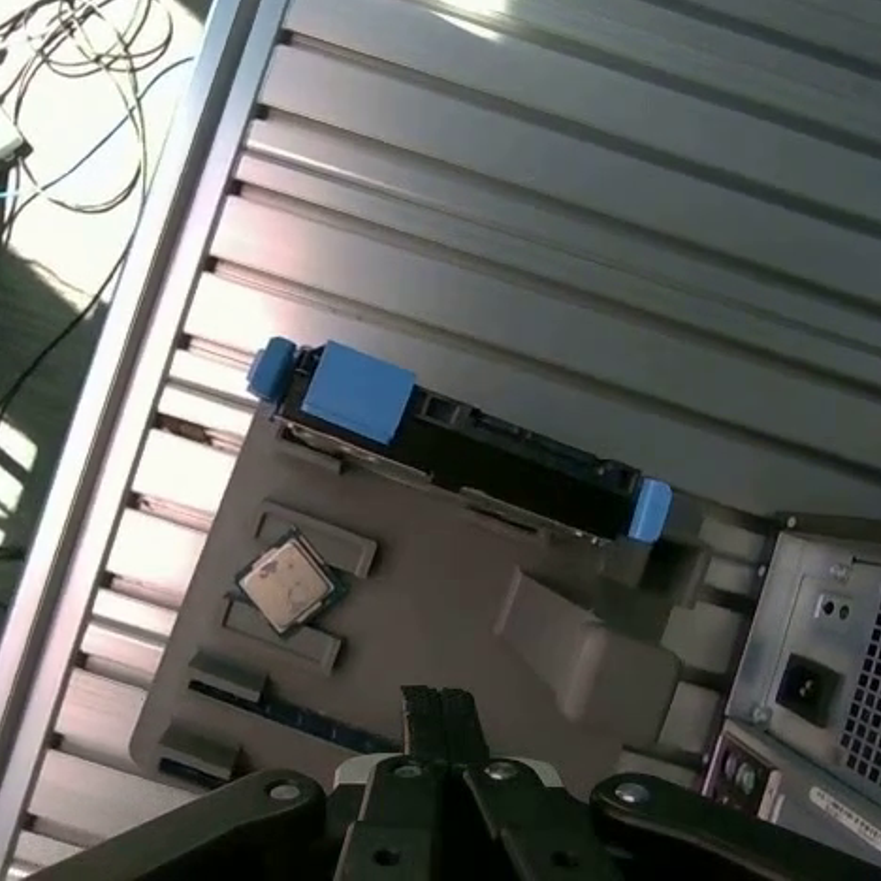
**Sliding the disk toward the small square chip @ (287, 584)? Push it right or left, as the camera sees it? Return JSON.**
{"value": "left"}

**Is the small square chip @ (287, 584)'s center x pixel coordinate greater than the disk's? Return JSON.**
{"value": "no"}

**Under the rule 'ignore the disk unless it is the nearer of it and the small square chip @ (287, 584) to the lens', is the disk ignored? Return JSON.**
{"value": "no"}

